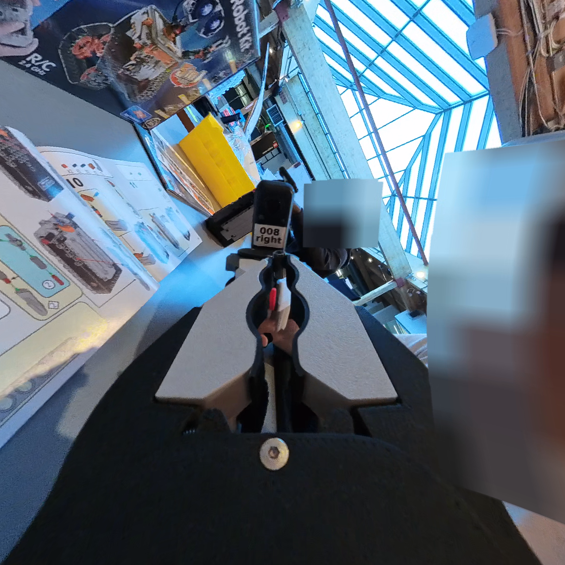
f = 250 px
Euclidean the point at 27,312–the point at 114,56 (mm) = 277
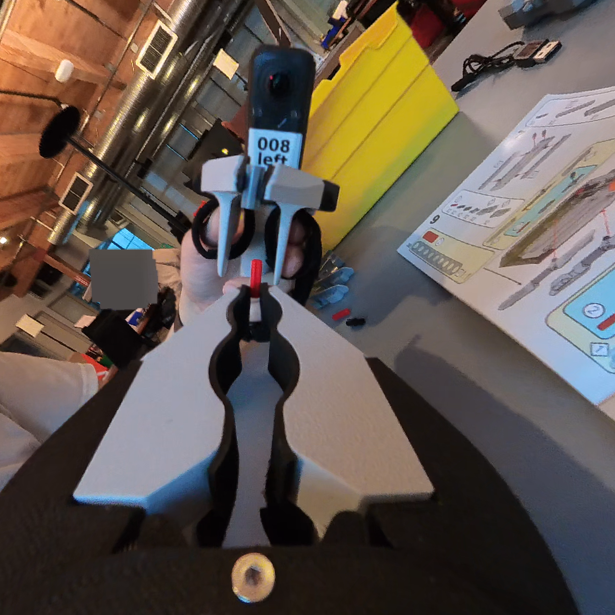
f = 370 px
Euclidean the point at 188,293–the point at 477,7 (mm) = 3879
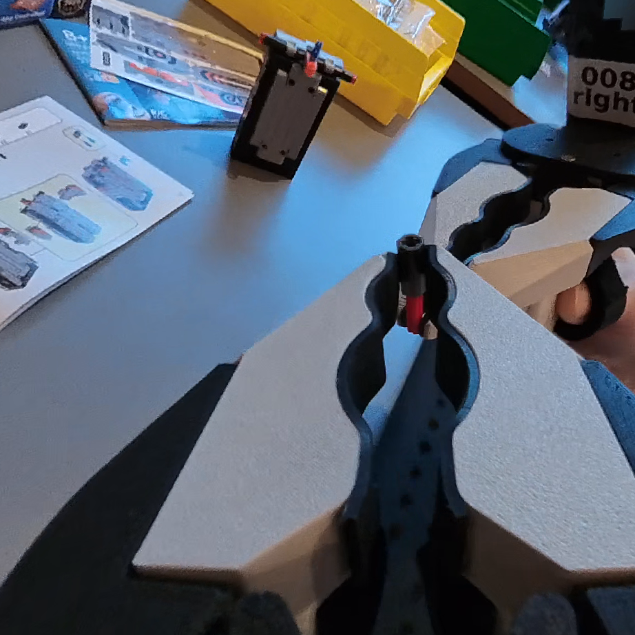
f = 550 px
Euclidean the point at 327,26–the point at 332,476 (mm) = 633
